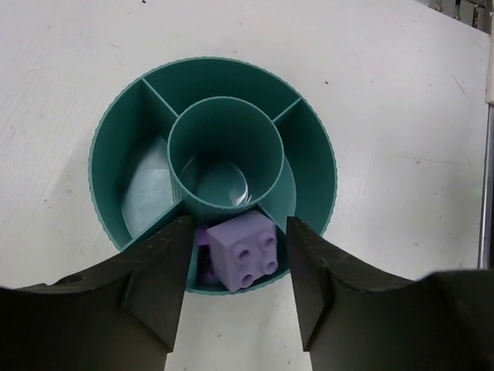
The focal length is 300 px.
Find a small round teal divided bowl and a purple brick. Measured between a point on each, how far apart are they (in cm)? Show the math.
Small round teal divided bowl: pixel (144, 185), depth: about 26.0 cm
Purple brick: pixel (242, 243), depth: about 15.9 cm
Gap in the image plane: about 9.2 cm
Depth gap = 26.0 - 15.9 = 10.1 cm
Total distance = sqrt(gap in the image plane^2 + depth gap^2) = sqrt(9.2^2 + 10.1^2) = 13.7 cm
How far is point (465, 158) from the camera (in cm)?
34.1
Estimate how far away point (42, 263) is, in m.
0.232
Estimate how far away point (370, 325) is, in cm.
5.3
